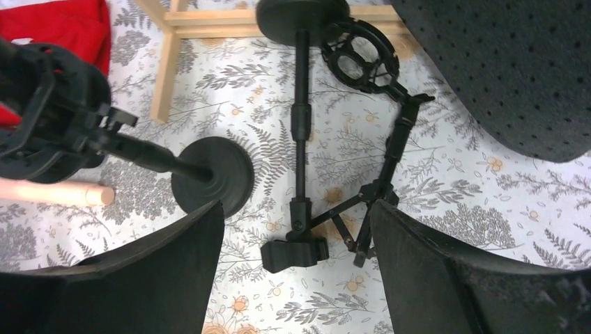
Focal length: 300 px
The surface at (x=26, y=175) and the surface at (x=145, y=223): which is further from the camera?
The surface at (x=145, y=223).
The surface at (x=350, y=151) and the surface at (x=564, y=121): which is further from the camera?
The surface at (x=350, y=151).
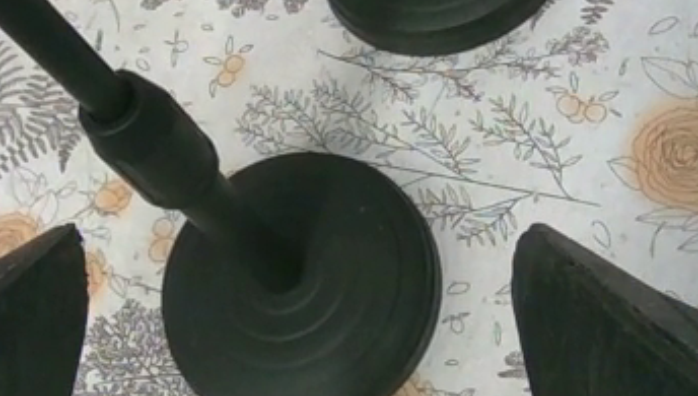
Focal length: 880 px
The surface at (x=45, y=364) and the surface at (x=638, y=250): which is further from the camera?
The surface at (x=638, y=250).
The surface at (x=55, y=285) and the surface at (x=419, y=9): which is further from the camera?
The surface at (x=419, y=9).
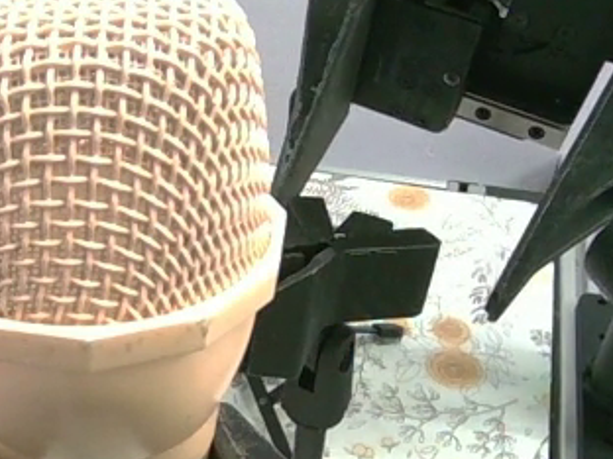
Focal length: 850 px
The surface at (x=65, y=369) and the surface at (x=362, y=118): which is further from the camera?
The surface at (x=362, y=118).
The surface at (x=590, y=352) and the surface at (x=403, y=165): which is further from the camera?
The surface at (x=403, y=165).
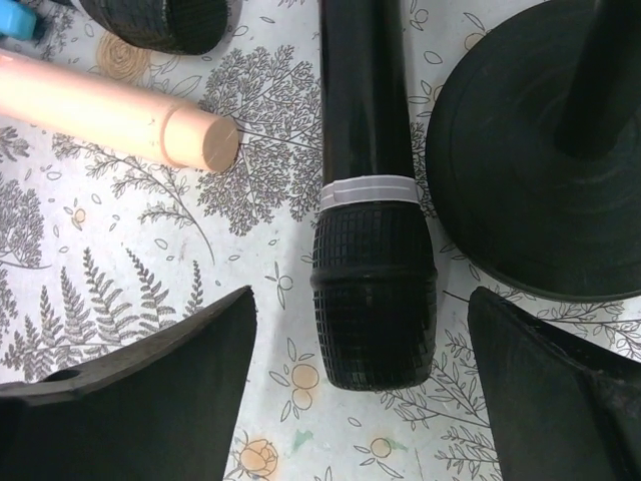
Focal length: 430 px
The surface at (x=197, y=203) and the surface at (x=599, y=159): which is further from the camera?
The surface at (x=197, y=203).
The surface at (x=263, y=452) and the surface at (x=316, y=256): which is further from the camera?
The surface at (x=263, y=452).
